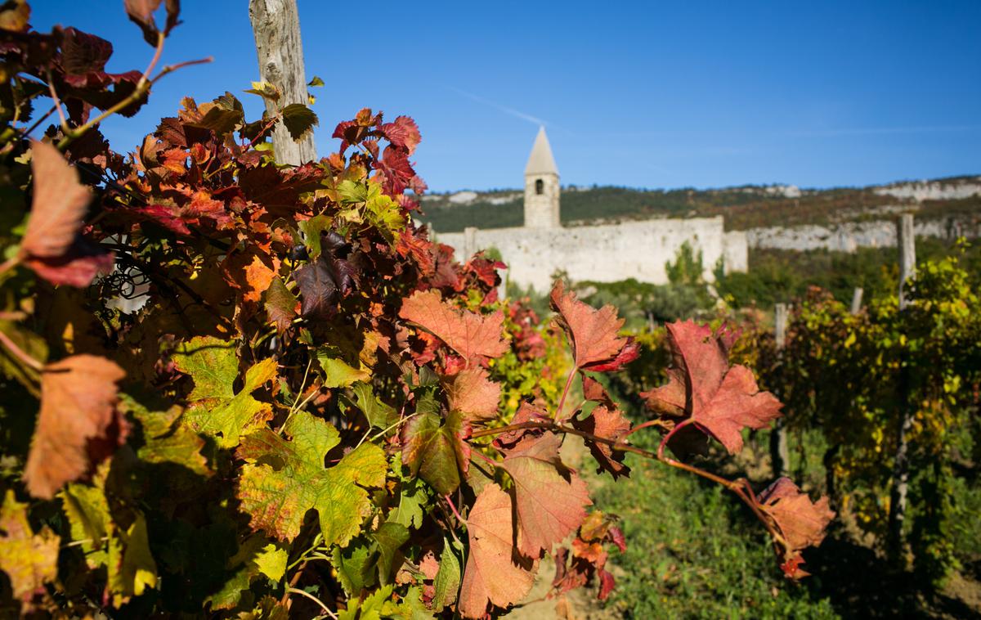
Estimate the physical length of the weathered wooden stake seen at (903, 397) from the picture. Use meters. 1.78 meters
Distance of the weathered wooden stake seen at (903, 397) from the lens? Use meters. 3.53 meters
